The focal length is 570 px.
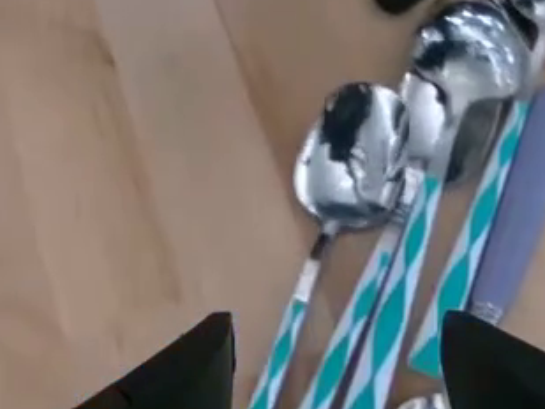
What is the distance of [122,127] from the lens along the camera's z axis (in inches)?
8.86

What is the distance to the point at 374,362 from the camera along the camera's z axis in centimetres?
17.8

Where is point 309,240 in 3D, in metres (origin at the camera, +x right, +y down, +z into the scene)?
(0.013, 0.013, 0.201)

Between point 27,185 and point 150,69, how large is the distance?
6.6cm

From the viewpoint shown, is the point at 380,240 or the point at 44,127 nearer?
the point at 380,240

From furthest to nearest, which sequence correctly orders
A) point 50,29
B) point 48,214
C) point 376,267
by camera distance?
point 50,29 → point 48,214 → point 376,267

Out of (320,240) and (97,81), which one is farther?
(97,81)

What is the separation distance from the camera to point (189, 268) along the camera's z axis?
205 mm

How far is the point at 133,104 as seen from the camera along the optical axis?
0.227 metres

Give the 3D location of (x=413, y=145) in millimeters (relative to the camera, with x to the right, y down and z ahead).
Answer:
(48, -20, 195)

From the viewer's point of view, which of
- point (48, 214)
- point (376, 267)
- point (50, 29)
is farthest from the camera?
point (50, 29)

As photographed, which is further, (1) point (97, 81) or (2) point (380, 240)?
(1) point (97, 81)

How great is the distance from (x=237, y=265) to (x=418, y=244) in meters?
0.063

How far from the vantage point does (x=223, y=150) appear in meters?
0.216

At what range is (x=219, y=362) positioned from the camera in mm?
86

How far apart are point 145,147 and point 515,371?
0.171 meters

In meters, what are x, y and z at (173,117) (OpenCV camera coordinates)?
(-0.038, -0.033, 0.223)

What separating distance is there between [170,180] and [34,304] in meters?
0.066

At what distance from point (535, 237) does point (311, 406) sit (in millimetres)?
92

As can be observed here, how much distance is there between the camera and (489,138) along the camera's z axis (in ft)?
0.639

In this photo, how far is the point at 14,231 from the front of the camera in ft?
0.717

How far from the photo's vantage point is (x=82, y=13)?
24.4 centimetres

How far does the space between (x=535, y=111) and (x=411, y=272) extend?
2.85 inches
